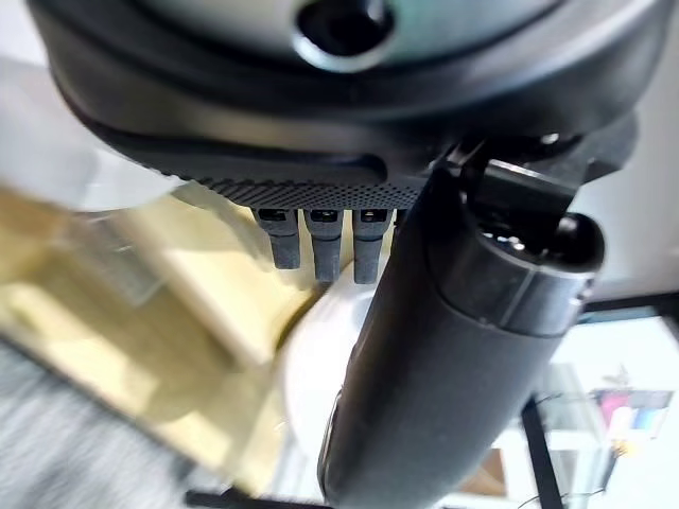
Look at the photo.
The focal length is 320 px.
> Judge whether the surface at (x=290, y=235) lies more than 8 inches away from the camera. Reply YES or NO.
NO
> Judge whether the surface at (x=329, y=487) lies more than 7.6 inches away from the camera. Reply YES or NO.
NO
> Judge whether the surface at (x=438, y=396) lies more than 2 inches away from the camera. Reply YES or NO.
YES
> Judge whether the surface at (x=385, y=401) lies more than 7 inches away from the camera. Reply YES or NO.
NO
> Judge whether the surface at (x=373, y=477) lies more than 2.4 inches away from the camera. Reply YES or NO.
YES
